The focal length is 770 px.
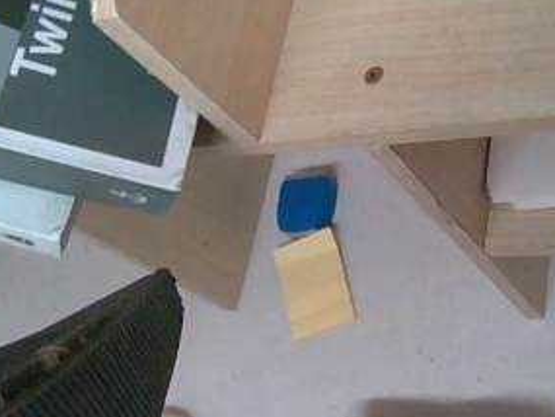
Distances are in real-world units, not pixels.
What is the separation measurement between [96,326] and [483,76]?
20.1 centimetres

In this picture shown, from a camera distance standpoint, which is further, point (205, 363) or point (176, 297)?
point (205, 363)

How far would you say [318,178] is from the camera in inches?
24.23

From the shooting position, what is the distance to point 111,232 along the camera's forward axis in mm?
522

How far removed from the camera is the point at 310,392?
0.56 m

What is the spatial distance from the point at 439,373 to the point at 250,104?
0.877 feet

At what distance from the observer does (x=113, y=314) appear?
0.13 m

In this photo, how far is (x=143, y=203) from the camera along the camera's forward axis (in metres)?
0.32

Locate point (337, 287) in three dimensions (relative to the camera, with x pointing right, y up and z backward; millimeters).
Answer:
(46, -59, -575)

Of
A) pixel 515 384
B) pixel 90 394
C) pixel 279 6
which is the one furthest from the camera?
pixel 515 384

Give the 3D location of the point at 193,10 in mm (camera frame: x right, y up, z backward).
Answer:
(-30, 74, -297)

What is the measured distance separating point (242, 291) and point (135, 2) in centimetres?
38.2

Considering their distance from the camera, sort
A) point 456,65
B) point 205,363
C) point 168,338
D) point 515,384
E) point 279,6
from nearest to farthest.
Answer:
1. point 168,338
2. point 456,65
3. point 279,6
4. point 515,384
5. point 205,363

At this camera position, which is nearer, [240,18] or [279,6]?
[240,18]

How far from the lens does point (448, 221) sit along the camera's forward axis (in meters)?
0.36

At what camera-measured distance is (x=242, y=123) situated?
319mm

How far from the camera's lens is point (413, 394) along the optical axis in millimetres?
510

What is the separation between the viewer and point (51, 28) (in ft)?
1.02

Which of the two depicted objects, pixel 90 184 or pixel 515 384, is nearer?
pixel 90 184

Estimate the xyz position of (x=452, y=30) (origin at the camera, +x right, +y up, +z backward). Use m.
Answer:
(0.069, 0.070, -0.296)

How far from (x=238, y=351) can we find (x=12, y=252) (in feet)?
1.02

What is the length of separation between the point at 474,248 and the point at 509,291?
2.63 inches

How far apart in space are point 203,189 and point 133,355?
0.47m
